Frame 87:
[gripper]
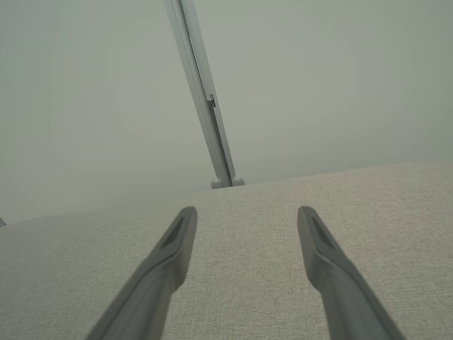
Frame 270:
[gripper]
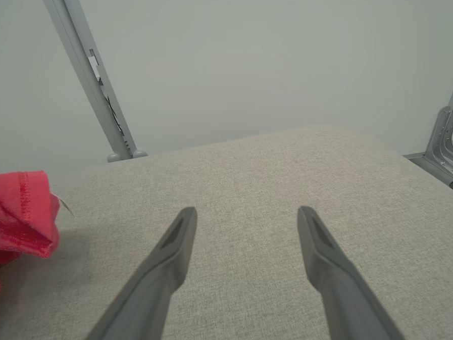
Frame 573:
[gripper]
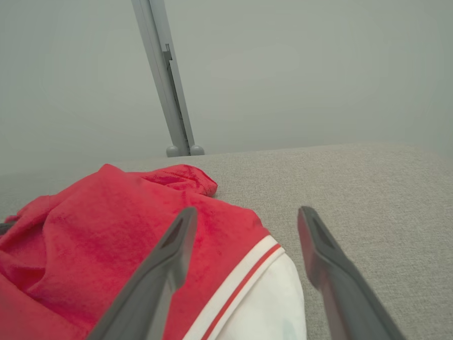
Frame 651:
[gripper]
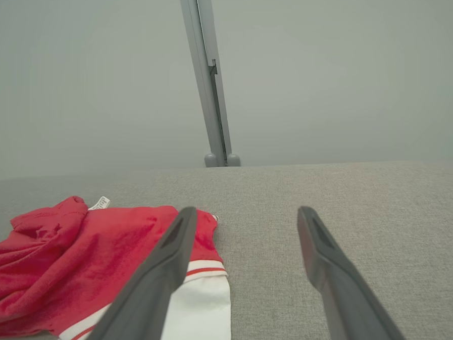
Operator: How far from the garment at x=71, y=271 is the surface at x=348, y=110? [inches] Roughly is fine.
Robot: That's roughly 27 inches.
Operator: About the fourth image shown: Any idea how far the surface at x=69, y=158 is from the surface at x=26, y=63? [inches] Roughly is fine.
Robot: Estimated: 12 inches.
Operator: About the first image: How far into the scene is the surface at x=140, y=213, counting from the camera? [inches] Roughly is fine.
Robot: About 19 inches from the camera.
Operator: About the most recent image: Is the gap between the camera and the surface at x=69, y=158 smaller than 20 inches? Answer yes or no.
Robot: no
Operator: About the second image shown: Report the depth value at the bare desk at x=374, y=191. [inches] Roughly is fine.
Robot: The camera is 11 inches from the bare desk at x=374, y=191.
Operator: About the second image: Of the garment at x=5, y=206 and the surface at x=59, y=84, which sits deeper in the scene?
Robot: The surface at x=59, y=84 is farther.
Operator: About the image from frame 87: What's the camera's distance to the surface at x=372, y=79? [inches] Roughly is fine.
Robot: The depth is 25 inches.
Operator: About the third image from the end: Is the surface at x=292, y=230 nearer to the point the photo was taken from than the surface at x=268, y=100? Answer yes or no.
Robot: yes
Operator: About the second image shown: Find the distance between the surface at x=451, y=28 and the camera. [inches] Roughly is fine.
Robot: The depth is 25 inches.
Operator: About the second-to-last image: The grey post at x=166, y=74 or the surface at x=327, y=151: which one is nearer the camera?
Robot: The closer one is the surface at x=327, y=151.
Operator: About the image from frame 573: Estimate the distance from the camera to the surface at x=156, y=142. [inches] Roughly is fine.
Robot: Around 31 inches.
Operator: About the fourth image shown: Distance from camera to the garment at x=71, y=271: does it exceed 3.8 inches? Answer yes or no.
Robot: yes
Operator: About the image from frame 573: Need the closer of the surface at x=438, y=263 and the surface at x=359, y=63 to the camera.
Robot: The surface at x=438, y=263 sits closer.
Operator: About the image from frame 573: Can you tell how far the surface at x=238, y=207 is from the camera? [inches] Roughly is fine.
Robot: The surface at x=238, y=207 sits about 8 inches away.
